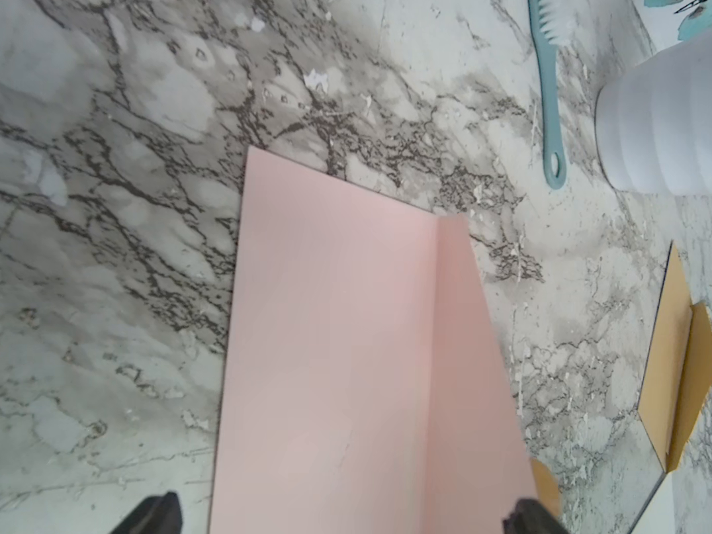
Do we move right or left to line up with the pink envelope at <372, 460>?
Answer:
The answer is right.
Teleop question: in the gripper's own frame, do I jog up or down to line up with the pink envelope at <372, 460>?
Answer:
It's down in the gripper's frame.
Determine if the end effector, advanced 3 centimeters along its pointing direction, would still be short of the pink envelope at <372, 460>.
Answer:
yes
